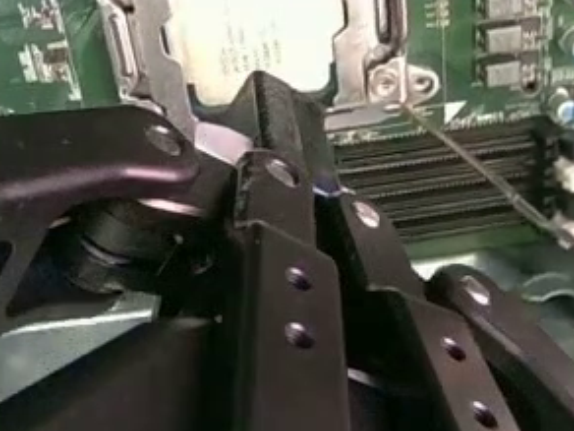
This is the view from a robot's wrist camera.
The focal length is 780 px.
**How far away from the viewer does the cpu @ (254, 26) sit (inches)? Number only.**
8.4

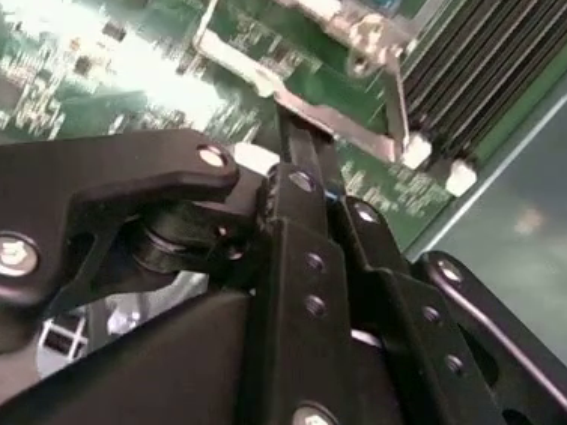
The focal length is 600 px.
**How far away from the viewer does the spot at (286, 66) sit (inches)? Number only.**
8.1

